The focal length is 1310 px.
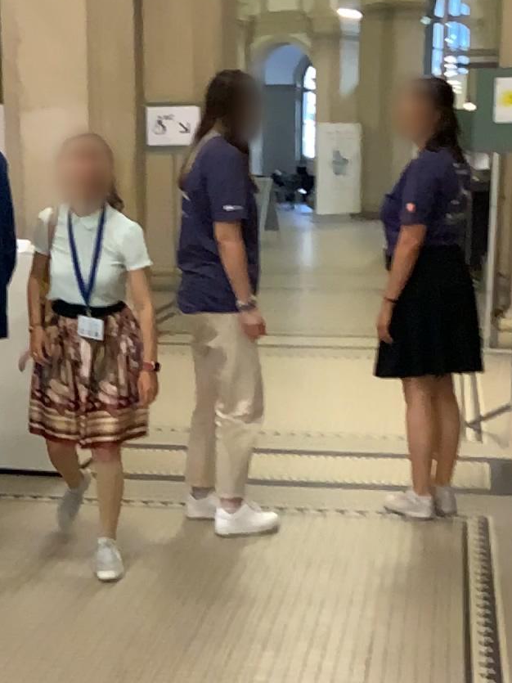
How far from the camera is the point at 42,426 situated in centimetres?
462

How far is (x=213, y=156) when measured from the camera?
471 centimetres

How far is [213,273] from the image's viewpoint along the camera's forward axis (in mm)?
4769

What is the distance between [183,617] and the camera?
404 cm

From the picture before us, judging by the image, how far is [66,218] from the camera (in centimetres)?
449

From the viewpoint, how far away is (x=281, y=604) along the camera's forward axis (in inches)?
164
